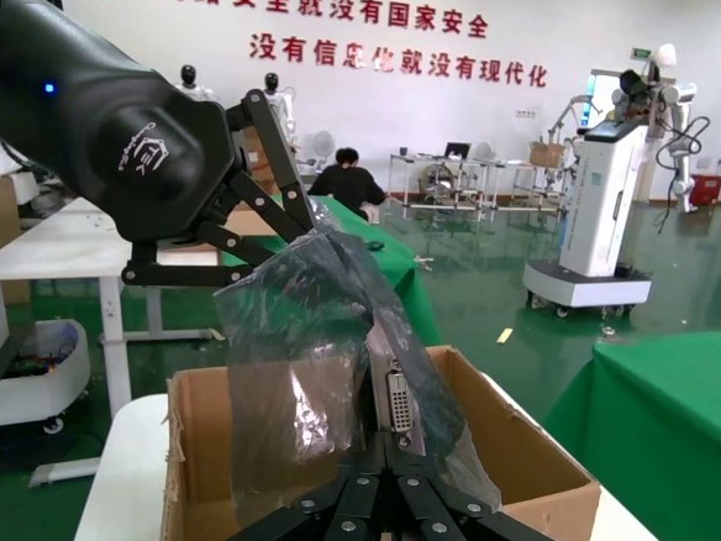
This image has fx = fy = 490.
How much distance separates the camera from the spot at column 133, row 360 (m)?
2.20 metres.

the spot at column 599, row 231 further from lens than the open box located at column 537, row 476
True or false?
True.

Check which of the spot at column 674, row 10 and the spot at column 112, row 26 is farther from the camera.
The spot at column 674, row 10.

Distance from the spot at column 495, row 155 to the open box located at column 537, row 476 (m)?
5.91 metres.

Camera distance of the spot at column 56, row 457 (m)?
1.57 metres.

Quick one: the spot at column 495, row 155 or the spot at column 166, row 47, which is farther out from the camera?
The spot at column 495, row 155.

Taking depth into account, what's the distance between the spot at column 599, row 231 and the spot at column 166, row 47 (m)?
4.59 metres.

